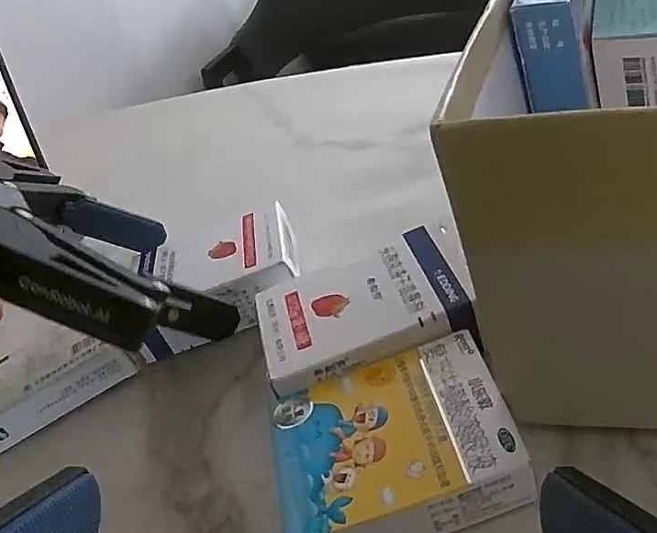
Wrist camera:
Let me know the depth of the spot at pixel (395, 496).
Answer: The camera is 196 millimeters from the spot at pixel (395, 496).
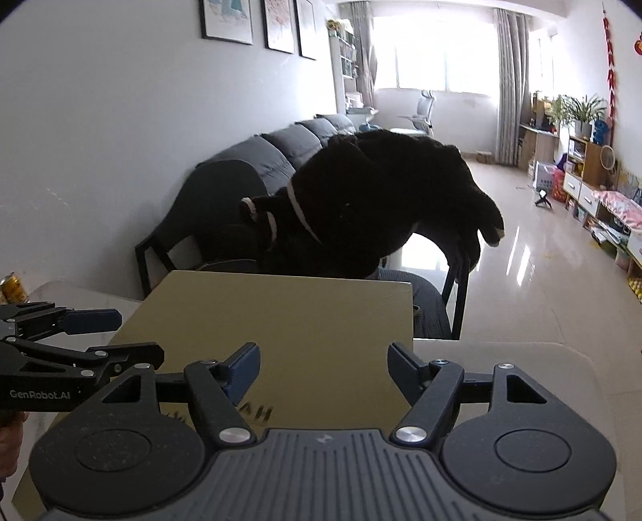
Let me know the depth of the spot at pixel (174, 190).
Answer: The camera is 1108 millimeters from the spot at pixel (174, 190).
